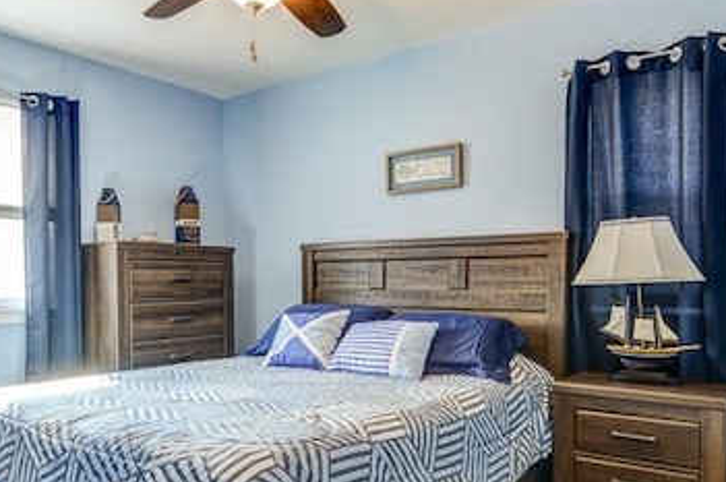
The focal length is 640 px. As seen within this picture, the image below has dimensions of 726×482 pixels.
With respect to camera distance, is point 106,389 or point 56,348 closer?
point 106,389

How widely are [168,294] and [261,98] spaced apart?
5.32 feet

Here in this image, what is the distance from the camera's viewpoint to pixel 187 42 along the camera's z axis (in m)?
3.68

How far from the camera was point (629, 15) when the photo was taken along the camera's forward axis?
319cm

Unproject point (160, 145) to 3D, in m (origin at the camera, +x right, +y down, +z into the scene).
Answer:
(-1.38, -0.63, 4.31)

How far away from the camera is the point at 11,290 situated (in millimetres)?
3425

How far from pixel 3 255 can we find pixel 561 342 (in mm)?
2990

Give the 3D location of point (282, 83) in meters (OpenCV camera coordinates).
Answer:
(-0.56, -1.06, 4.46)

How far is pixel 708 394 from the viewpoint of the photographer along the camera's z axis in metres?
2.46

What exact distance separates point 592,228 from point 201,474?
2.28m

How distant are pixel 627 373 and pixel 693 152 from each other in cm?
98

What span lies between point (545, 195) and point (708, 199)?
0.77 m

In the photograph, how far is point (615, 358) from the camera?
2.96 meters

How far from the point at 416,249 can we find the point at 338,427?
1.90m

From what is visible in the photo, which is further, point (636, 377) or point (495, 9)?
point (495, 9)

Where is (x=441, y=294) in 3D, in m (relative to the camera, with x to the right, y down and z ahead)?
(0.43, 0.31, 3.54)

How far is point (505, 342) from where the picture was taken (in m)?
2.97

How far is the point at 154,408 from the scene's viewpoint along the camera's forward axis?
80.1 inches

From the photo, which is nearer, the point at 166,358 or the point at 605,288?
the point at 605,288

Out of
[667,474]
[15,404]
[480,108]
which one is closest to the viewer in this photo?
[15,404]

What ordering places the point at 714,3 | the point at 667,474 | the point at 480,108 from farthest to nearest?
the point at 480,108, the point at 714,3, the point at 667,474

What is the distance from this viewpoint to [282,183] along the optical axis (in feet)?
14.5

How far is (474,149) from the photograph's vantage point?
3.60 meters
